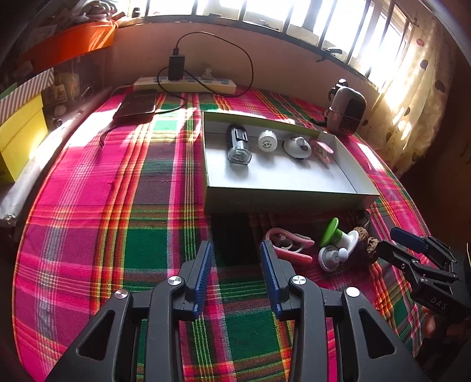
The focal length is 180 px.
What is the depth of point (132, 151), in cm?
20.2
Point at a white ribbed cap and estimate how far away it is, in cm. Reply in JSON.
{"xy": [267, 140], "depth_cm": 23.7}
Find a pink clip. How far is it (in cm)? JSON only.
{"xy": [322, 147], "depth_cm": 26.4}
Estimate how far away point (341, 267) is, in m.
0.16
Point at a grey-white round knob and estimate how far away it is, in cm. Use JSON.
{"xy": [297, 145], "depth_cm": 25.5}
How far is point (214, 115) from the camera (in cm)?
23.5
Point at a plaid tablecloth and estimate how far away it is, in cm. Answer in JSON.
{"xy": [88, 206], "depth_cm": 14.0}
